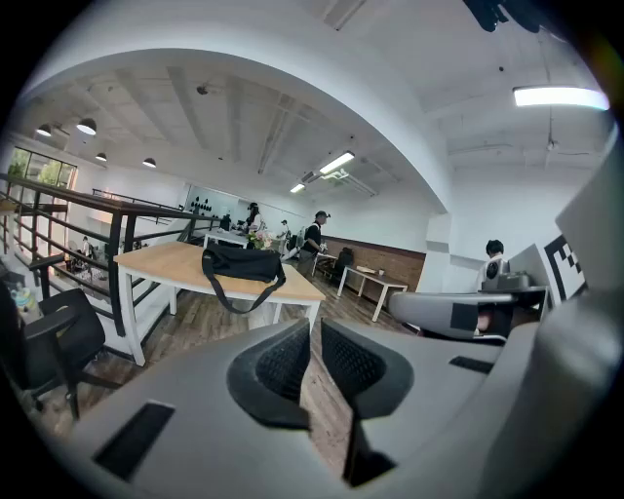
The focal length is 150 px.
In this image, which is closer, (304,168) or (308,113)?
(308,113)

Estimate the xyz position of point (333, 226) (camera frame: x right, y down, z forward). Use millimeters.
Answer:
(753, -715, 5049)

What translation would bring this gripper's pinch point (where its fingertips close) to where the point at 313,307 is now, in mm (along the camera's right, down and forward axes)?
(-1, 318, 752)

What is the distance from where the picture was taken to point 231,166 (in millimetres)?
5101

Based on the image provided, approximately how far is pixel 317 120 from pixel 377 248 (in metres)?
3.123

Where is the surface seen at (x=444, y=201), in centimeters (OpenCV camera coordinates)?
(197.7, -68.9, 171.8)

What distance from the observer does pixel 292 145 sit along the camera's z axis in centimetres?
352.5

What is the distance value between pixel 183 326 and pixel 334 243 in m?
4.478

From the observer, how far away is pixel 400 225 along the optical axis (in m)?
2.955

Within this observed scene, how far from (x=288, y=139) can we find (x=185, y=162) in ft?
14.587

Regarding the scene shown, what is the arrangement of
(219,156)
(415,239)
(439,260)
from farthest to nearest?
(219,156) > (415,239) > (439,260)

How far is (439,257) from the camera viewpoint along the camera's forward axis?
2.035 metres

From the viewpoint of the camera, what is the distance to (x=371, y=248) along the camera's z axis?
11.713 ft

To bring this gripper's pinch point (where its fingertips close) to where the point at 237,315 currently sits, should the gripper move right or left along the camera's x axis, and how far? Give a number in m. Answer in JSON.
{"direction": "left", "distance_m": 0.885}

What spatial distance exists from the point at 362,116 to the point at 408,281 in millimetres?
2862

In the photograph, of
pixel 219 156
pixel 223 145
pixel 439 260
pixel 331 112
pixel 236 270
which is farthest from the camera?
pixel 219 156

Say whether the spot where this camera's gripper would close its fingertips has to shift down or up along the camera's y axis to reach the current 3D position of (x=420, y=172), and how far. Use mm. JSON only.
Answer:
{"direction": "up", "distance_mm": 912}

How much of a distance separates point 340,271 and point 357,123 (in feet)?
11.830

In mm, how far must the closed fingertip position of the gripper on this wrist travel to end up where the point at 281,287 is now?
769

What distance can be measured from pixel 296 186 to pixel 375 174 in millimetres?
2849

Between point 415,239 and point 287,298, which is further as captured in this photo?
point 415,239

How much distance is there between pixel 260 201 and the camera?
229.52 inches

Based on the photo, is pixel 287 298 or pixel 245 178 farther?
pixel 245 178

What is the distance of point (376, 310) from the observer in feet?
7.567

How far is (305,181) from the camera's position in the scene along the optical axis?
14.068 feet

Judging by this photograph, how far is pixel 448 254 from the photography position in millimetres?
1896

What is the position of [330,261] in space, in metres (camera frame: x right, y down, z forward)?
(0.559, 0.461, 4.588)
